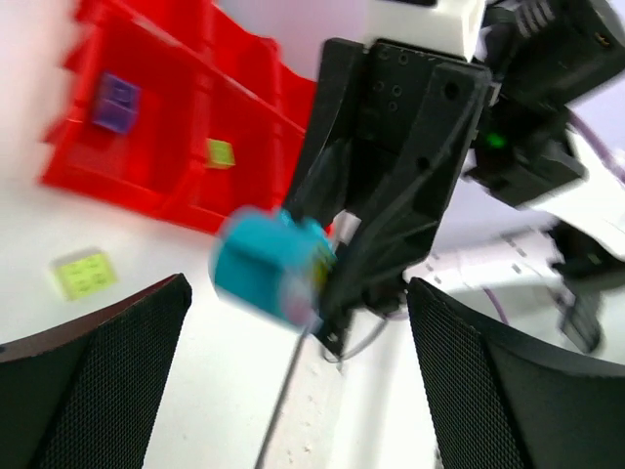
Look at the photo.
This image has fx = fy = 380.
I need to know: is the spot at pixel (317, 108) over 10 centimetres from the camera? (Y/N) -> Y
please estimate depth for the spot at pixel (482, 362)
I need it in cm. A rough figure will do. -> It's 9 centimetres away.
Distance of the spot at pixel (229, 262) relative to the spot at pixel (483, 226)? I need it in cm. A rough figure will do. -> Around 81 centimetres.
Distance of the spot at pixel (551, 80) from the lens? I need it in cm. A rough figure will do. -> Around 20 centimetres.
